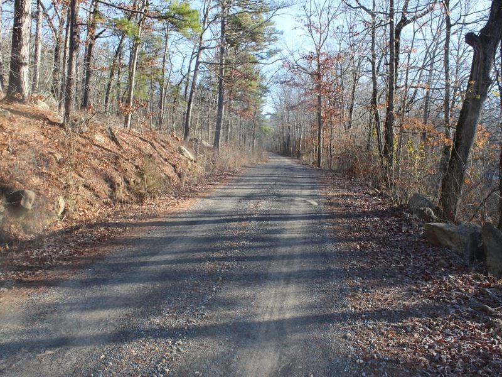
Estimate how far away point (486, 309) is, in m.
4.285
